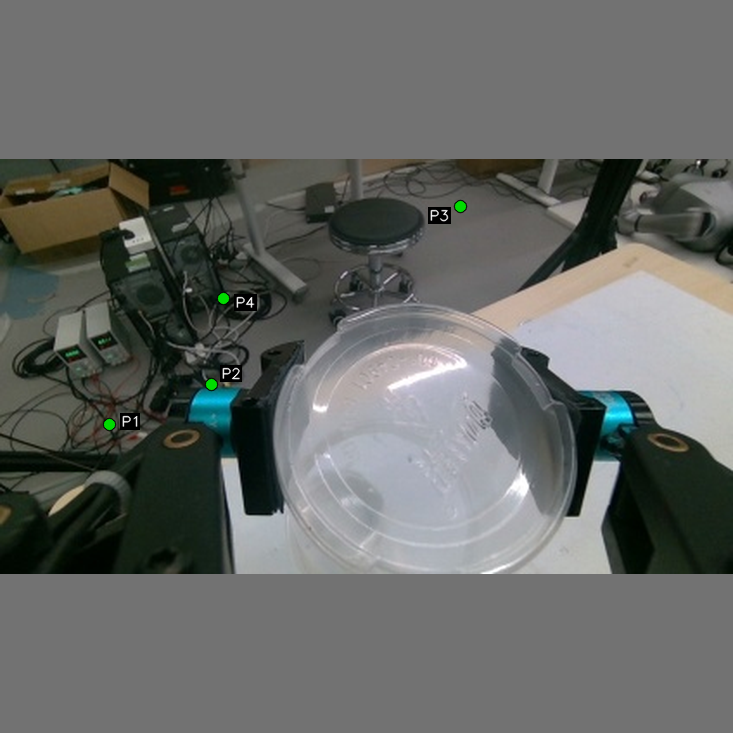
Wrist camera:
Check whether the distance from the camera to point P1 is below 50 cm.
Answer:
no
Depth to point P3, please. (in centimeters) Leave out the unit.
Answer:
217
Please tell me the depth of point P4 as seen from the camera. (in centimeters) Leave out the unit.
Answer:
161
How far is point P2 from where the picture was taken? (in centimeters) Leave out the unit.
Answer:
135
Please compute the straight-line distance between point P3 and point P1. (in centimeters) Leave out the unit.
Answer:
202
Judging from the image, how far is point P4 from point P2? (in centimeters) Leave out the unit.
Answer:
45
